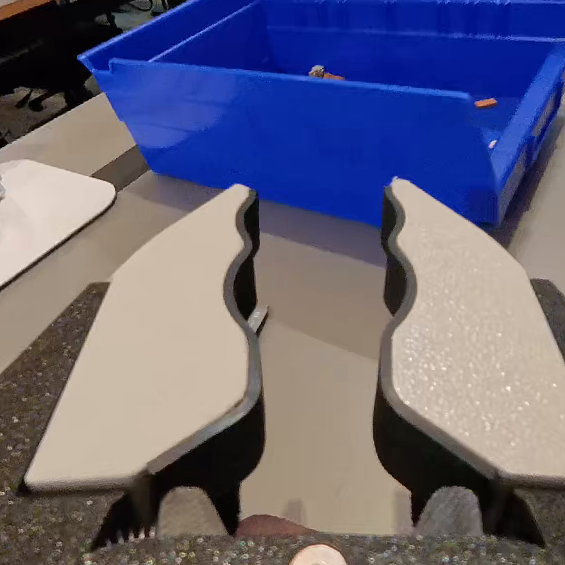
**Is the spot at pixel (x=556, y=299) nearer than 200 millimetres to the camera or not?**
yes

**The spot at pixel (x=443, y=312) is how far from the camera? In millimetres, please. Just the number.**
86

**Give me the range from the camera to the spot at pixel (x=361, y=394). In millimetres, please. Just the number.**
243

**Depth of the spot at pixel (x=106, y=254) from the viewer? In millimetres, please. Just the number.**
360

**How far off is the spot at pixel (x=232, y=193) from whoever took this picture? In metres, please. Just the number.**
0.119

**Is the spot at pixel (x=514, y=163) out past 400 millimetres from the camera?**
no

